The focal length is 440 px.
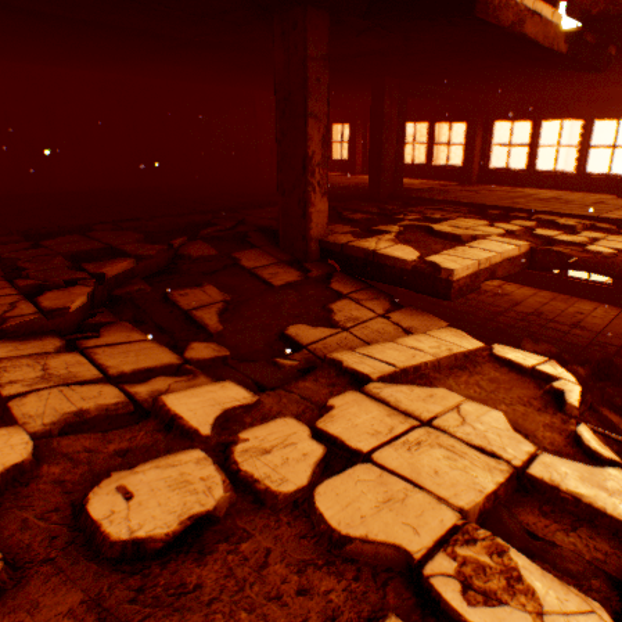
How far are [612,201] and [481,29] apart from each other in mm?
7673

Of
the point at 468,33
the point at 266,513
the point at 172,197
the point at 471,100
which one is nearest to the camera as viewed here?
the point at 266,513

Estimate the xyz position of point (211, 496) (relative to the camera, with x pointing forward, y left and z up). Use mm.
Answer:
(1841, 385, -727)

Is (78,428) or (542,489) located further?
(78,428)

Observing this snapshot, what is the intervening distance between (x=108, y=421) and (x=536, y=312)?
11.4m

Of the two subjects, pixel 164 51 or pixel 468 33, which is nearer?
pixel 468 33

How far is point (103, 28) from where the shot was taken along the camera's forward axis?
617cm

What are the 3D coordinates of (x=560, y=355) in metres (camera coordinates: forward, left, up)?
(7.09, -4.15, -0.72)

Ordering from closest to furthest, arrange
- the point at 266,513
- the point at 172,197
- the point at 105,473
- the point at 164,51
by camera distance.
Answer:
the point at 266,513 → the point at 105,473 → the point at 164,51 → the point at 172,197

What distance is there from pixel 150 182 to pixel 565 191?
11.4 m

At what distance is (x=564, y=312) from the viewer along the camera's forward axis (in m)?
11.3

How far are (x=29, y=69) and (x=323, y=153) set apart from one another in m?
7.98

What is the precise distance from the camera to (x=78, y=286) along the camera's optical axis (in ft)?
13.9

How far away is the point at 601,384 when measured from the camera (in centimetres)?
638

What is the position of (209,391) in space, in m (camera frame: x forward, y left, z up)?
(2.74, 0.59, -0.47)

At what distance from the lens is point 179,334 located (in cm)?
424

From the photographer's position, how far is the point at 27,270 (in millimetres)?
4569

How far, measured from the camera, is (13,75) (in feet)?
31.2

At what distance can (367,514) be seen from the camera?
1.78 metres

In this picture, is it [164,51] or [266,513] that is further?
[164,51]

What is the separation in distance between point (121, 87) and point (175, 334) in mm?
9327

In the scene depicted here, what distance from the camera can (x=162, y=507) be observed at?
1.75 meters

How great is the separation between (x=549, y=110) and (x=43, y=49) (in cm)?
1212
